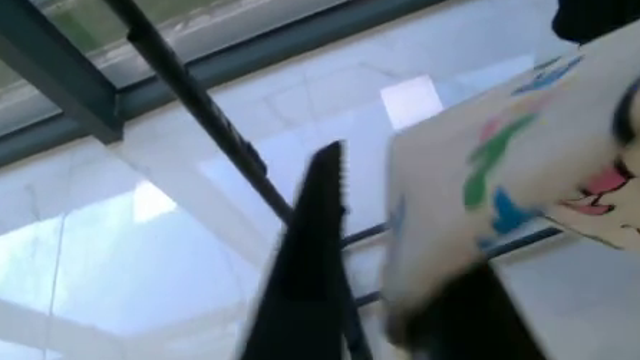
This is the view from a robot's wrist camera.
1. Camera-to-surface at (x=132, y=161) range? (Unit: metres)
About 1.47m
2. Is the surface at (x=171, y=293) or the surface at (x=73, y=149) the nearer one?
The surface at (x=171, y=293)
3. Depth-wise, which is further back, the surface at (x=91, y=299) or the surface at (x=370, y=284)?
The surface at (x=91, y=299)
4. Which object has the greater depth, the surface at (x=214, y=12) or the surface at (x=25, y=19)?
The surface at (x=214, y=12)
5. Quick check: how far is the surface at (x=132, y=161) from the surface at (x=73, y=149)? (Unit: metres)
About 0.27m
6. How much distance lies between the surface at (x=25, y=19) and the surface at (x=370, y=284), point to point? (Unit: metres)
About 1.10m
